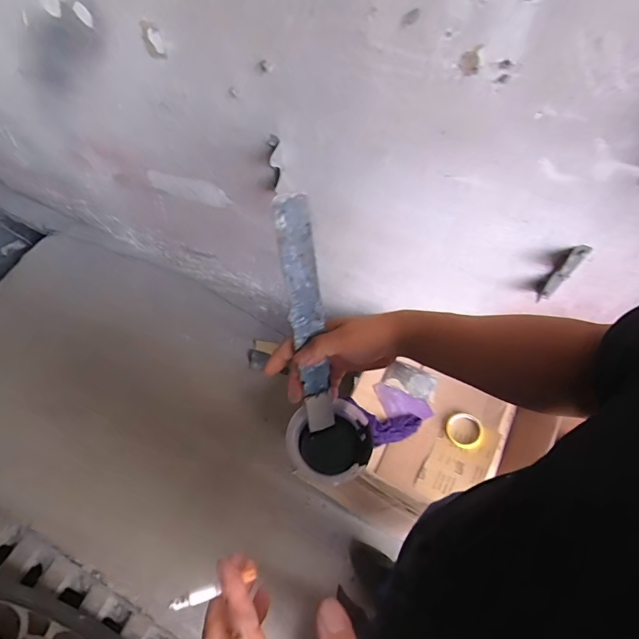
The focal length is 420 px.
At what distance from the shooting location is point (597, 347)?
15.65 inches

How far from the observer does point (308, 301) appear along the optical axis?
1.352 feet

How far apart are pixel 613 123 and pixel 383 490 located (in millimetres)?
884

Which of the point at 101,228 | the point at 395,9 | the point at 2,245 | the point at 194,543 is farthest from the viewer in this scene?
the point at 2,245

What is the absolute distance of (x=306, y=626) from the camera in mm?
1161

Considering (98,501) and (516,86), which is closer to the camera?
(516,86)

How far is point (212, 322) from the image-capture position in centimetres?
170.4

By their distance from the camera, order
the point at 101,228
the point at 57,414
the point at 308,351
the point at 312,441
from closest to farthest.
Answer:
1. the point at 308,351
2. the point at 312,441
3. the point at 57,414
4. the point at 101,228

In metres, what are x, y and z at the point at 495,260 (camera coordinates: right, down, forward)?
(0.396, -0.133, 0.951)

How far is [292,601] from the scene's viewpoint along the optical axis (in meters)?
1.185

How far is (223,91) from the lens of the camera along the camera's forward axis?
0.938 meters

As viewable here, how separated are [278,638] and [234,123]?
130.9 centimetres

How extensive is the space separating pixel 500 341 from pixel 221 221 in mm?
1119

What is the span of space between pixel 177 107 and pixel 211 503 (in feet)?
3.658

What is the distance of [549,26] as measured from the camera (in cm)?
59.4

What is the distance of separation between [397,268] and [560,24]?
63.4cm

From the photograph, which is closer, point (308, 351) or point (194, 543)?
point (308, 351)

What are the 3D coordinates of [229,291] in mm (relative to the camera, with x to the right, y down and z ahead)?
(-366, -114, 1724)

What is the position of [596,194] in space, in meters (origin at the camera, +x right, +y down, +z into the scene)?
(0.475, -0.214, 0.727)

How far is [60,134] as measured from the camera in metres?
1.407

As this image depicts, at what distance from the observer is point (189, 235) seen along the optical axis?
153.8 cm

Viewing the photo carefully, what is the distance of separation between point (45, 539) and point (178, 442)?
0.479 metres

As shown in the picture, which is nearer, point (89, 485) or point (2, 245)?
point (89, 485)
